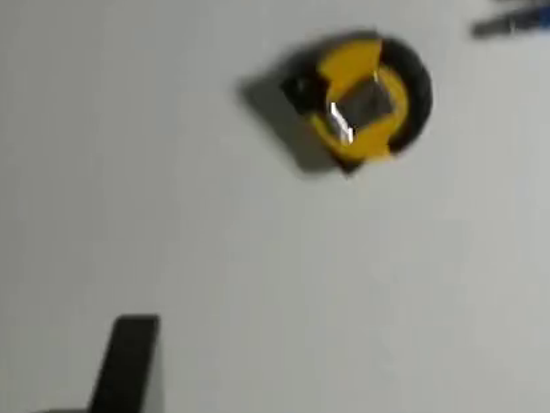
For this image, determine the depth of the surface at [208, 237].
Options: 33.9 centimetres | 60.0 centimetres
60.0 centimetres
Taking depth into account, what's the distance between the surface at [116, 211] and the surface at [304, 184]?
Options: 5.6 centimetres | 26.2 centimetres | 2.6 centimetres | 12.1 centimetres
12.1 centimetres
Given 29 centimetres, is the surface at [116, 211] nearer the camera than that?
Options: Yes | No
No
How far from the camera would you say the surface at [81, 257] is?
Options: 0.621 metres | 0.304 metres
0.621 metres
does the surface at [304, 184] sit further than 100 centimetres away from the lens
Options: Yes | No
No
